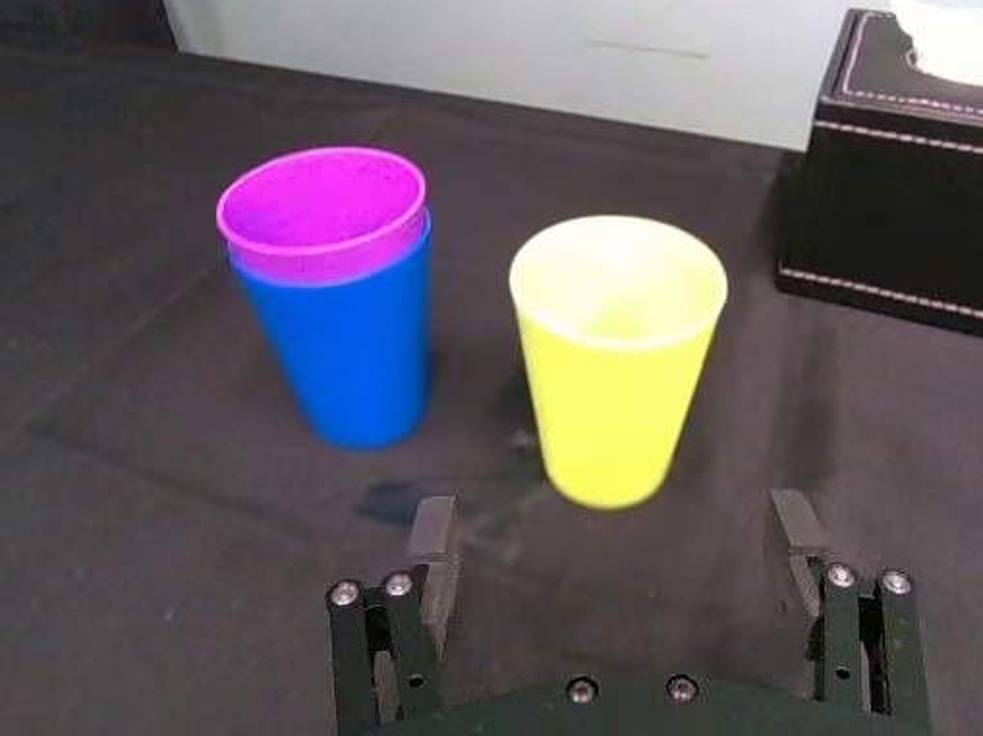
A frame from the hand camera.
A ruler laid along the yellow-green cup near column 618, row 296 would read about 3.6 in.
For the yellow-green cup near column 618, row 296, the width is 2.1 in.
